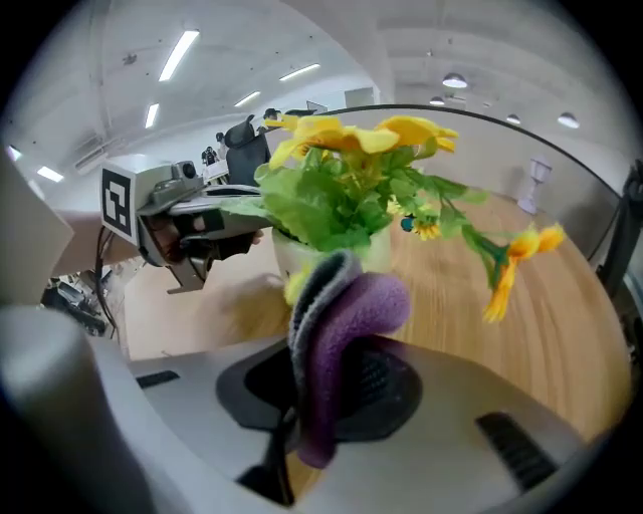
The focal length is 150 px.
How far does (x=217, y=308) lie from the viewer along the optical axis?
17.5 cm

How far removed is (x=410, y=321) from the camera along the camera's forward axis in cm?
12.9

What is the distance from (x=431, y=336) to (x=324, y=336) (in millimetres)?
116

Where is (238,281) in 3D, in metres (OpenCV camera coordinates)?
(-0.124, 0.042, 0.207)

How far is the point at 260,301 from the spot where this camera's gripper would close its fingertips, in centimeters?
9.7

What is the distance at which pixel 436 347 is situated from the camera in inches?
4.13

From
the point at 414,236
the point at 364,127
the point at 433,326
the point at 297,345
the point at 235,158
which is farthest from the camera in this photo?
the point at 235,158

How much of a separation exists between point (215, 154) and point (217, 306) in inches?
166.32

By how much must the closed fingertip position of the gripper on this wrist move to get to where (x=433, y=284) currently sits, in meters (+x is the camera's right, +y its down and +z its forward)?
(0.139, -0.016, 0.047)

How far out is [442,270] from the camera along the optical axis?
0.164m

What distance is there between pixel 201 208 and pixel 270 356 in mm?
125

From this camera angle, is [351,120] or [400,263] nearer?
[400,263]

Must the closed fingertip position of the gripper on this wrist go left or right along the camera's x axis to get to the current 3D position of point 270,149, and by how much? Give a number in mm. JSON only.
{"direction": "left", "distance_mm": 247}

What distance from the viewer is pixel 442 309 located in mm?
129

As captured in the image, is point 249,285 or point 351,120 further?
point 351,120

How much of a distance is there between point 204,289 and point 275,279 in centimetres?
12.7

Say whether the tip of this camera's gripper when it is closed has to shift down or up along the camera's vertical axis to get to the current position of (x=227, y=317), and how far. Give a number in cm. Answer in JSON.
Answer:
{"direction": "down", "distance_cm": 2.7}

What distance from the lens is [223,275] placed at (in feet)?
0.724

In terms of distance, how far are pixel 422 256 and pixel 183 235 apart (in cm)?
28.6

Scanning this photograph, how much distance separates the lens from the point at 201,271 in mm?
143

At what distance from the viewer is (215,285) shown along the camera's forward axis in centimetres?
20.7

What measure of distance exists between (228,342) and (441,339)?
0.218 m

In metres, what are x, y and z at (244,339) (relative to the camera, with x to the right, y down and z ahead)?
(-0.083, 0.093, 0.140)

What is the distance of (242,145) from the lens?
2.654 ft

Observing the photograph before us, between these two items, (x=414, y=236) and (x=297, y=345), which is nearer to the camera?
(x=297, y=345)

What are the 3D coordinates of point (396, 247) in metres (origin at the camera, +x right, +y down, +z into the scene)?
(0.111, -0.009, 0.212)

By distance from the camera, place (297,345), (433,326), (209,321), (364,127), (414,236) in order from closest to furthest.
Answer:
1. (297,345)
2. (433,326)
3. (209,321)
4. (414,236)
5. (364,127)
